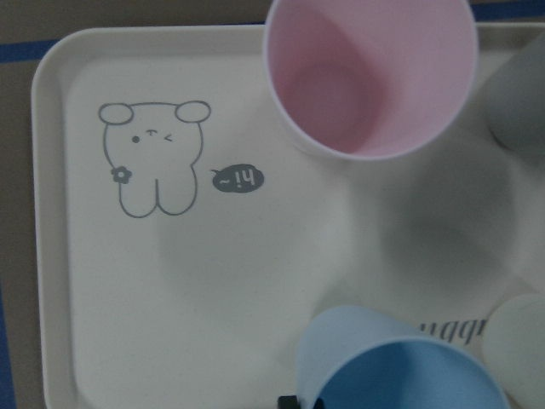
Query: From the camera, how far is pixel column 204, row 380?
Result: 22.0 cm
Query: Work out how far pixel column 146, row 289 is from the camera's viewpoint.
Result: 21.6 cm
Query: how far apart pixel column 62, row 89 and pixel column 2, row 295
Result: 11.6 cm
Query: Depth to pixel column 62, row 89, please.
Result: 20.9 cm
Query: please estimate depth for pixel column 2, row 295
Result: 21.3 cm
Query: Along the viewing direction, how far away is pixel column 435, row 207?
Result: 22.5 cm
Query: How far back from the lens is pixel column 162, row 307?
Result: 21.7 cm
